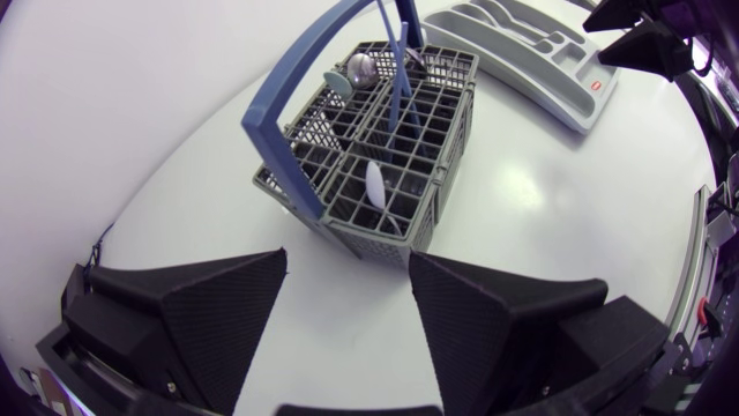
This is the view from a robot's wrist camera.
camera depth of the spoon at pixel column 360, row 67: 22.5 cm
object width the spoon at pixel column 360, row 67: 2.8 cm
